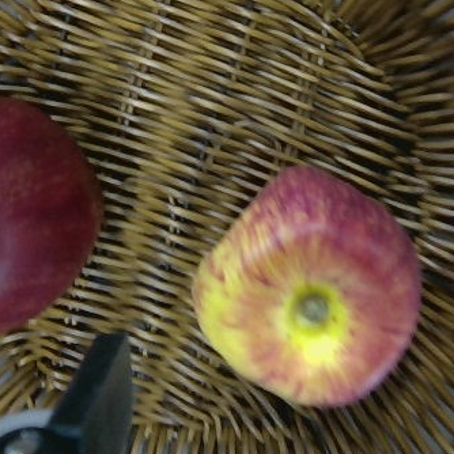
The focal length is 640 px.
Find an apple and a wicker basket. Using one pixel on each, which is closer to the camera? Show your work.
Apple: at (306, 291), depth ≈ 18.9 cm
Wicker basket: at (219, 8), depth ≈ 25.1 cm
Depths: 18.9 < 25.1
Closer: apple
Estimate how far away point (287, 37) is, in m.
0.249
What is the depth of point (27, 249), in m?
0.188
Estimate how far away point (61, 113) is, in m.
0.257
